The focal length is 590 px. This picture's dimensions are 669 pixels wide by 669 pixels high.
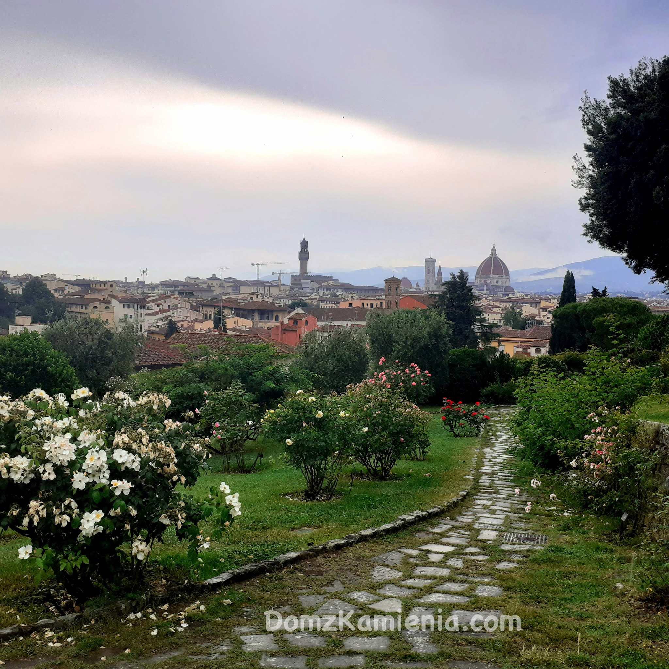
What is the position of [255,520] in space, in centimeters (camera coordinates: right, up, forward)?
(-83, -197, 621)

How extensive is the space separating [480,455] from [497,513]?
4733mm

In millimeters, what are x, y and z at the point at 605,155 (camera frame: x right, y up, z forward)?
(6815, 4490, 14766)

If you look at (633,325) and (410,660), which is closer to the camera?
(410,660)

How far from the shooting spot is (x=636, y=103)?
47.6ft

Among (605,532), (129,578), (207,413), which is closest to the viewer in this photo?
(129,578)

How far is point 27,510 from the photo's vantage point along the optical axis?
3576 mm

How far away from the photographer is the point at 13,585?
13.7 feet

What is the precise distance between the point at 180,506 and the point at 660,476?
4.14 metres

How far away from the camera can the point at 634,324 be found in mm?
19594

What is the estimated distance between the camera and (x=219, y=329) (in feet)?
209

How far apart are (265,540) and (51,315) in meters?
81.2

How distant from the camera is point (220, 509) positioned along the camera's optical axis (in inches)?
161

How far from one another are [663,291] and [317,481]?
1486cm

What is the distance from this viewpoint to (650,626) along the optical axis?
3.55 meters

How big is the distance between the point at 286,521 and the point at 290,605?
2.26 m

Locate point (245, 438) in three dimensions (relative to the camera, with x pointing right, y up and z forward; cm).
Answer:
(-189, -220, 1243)

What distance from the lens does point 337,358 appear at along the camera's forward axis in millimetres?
29484

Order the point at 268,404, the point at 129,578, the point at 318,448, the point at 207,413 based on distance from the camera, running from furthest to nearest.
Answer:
the point at 268,404 → the point at 207,413 → the point at 318,448 → the point at 129,578

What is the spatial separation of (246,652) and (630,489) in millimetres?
4241

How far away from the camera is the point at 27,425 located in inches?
152

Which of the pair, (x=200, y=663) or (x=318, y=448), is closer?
(x=200, y=663)
